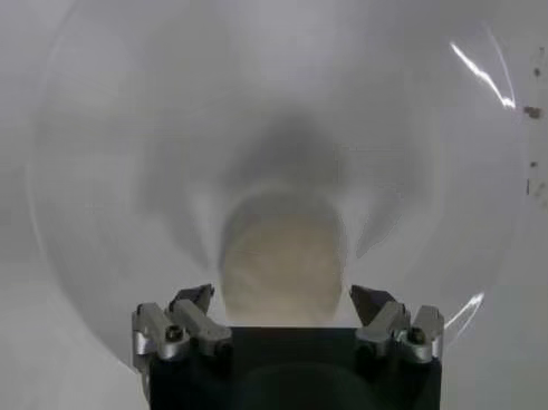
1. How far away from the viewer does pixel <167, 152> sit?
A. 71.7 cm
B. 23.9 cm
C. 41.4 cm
B.
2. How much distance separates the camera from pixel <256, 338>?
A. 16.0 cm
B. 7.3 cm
A.
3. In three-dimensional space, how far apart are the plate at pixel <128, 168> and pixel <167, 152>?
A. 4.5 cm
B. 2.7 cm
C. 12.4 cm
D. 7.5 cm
B.
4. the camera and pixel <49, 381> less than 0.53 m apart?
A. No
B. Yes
B.
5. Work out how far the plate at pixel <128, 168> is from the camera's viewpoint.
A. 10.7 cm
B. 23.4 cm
B.
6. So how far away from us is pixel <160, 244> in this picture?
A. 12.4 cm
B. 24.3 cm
B.
